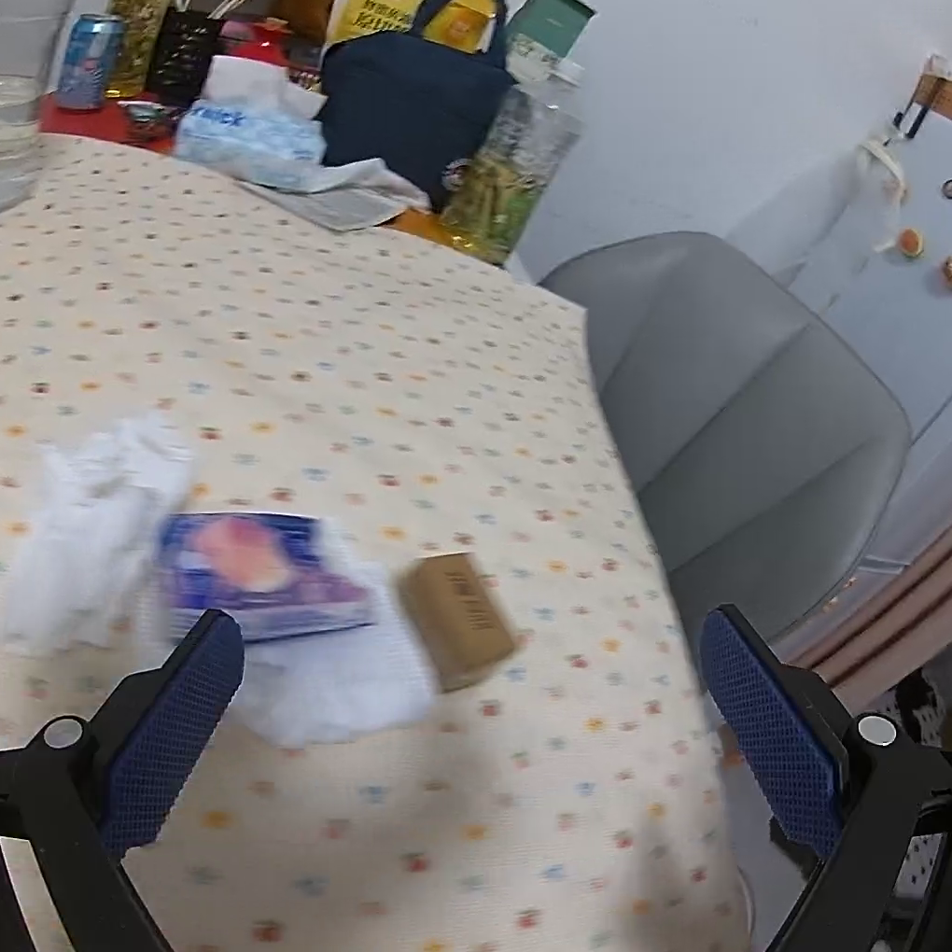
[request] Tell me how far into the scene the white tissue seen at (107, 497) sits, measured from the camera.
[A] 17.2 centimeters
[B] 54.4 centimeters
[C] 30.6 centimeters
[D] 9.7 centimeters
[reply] A
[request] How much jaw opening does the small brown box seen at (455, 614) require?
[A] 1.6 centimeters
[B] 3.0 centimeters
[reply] B
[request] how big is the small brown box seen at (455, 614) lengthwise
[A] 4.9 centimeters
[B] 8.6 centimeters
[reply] A
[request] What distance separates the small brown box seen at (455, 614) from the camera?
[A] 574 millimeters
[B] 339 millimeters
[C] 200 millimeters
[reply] C
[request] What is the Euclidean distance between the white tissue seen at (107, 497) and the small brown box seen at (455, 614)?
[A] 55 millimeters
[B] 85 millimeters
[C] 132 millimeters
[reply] C
